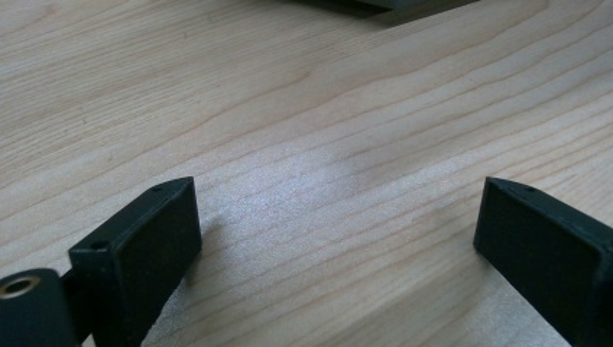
The point at 295,23 from the point at 91,308, distance in cm? A rough figure will do. 17 centimeters
Find the depth of the point at 466,116. [cm] A rough figure will do. 16 centimeters
the depth at the point at 295,23 in cm? A rough figure will do. 19 centimeters
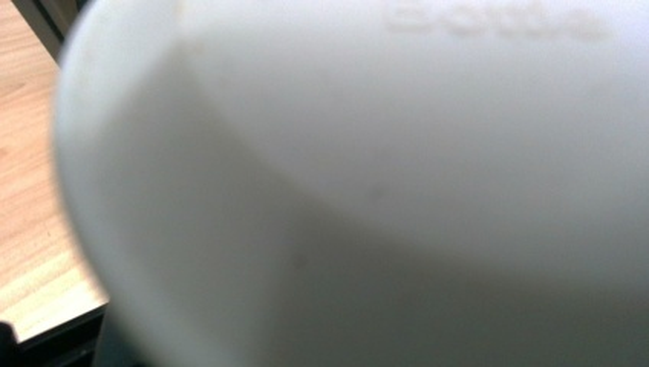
The point at 48,260 from the point at 31,219, distance in cm? A rough figure will do. 3 centimeters
Find the depth of the point at 11,162. [cm] A rough figure will do. 21 centimeters
the depth at the point at 48,260 in cm? A rough figure will do. 18 centimeters
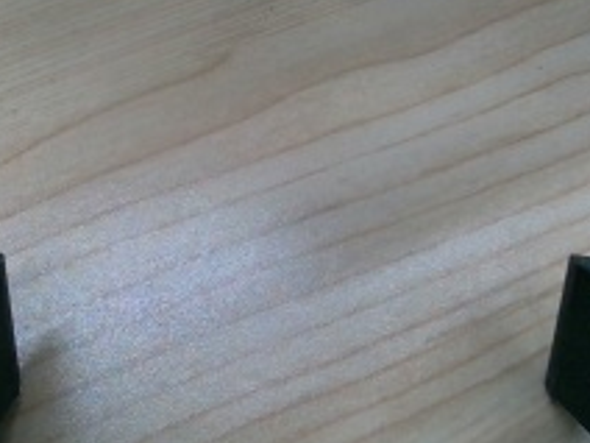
The point at 571,129 from the point at 73,73, distance in cm? A rough figure will do. 14 centimeters
Find the depth of the point at 73,73. [cm] A rough figure will do. 16 centimeters
the depth at the point at 574,107 in cm? A rough figure will do. 18 centimeters
